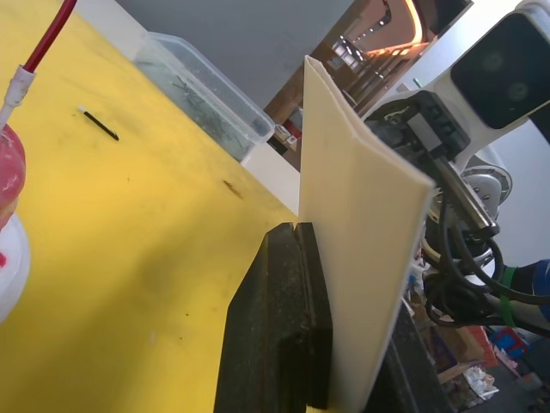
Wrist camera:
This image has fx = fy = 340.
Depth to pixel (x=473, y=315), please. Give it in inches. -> 13.4 in
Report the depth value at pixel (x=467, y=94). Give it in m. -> 0.168 m
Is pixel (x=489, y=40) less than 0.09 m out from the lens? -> nope
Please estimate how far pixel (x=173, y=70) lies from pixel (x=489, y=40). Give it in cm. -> 36.6 cm
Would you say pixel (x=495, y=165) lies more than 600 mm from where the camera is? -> nope
